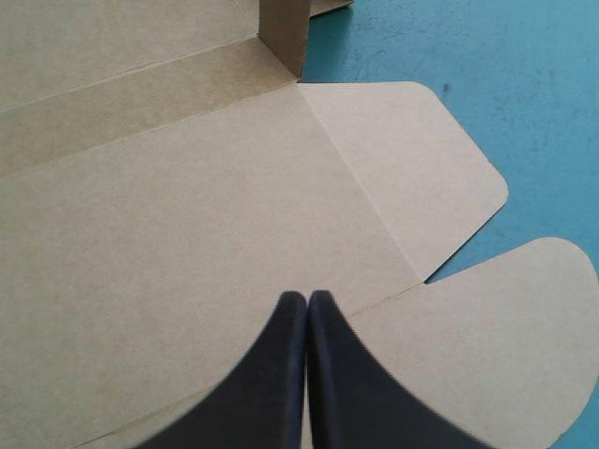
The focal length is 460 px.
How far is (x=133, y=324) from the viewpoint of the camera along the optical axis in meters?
0.264

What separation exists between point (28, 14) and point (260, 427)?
50.2cm

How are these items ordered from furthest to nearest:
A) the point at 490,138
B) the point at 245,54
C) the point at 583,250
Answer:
1. the point at 245,54
2. the point at 490,138
3. the point at 583,250

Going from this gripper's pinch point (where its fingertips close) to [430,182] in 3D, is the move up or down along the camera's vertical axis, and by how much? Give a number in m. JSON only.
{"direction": "up", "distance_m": 0.046}

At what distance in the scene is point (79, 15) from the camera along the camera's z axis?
17.41 inches

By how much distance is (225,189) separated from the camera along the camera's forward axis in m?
0.320

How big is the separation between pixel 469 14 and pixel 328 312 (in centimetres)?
42.3

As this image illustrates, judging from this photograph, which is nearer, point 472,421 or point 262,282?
point 472,421

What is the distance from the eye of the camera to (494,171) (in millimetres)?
332

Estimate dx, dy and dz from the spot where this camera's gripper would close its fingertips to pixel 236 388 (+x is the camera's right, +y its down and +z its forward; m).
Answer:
(-0.011, -0.002, -0.047)

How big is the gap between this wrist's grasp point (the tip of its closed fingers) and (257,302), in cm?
15.3

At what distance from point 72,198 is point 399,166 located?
0.745ft

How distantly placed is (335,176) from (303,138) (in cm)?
4.5

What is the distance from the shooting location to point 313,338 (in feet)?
0.313

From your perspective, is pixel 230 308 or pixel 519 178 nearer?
pixel 230 308

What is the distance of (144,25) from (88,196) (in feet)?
0.652

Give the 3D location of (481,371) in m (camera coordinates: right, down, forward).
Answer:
(0.099, 0.091, 0.252)

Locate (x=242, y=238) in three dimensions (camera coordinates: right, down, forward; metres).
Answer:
(-0.036, 0.023, 0.297)

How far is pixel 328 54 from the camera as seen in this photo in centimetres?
41.1

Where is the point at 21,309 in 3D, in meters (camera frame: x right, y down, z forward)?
(-0.160, 0.061, 0.269)

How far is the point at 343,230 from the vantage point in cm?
30.1

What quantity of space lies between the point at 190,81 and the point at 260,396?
0.350 metres

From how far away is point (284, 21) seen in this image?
0.371 metres

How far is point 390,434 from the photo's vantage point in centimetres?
6.2

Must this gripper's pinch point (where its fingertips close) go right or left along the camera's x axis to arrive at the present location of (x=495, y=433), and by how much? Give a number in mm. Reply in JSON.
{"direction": "right", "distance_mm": 98}

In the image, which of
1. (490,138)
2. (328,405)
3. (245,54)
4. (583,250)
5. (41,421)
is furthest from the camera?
(245,54)
